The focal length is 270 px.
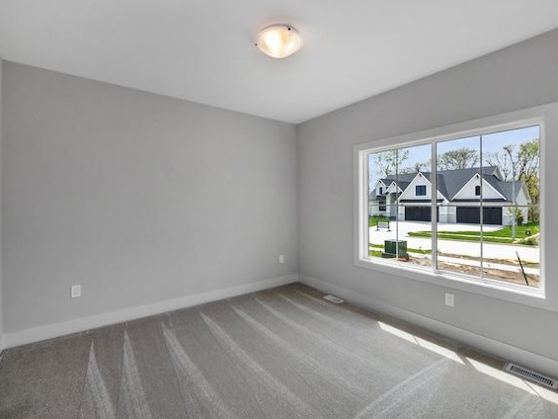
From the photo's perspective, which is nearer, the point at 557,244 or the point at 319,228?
the point at 557,244

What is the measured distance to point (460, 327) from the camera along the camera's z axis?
2.61m

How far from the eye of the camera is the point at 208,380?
202 cm

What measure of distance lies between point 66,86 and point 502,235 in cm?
438

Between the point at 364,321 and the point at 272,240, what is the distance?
5.82ft

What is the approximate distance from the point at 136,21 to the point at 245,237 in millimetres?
2747

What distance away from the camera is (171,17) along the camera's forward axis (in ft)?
6.17

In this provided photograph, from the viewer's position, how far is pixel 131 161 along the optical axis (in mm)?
3017

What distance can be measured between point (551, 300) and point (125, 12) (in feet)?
12.4

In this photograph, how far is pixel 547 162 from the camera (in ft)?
7.03

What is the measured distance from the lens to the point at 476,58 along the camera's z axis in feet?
8.14

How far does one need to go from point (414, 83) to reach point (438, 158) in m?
0.85

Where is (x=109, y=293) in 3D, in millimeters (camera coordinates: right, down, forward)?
(-1852, 908, 2896)

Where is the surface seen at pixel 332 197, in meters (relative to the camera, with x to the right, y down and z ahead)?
(0.76, -0.18, 3.91)

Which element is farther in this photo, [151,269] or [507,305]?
[151,269]

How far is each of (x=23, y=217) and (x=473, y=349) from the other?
4.32 meters

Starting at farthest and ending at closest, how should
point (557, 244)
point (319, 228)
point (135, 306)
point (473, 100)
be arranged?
1. point (319, 228)
2. point (135, 306)
3. point (473, 100)
4. point (557, 244)

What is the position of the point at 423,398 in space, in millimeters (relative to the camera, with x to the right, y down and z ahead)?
(985, 1295, 1877)

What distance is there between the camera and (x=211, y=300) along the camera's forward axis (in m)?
3.58

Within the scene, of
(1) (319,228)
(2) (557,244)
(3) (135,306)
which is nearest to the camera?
(2) (557,244)

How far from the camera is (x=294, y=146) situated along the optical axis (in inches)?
177

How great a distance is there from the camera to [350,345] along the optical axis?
8.40ft
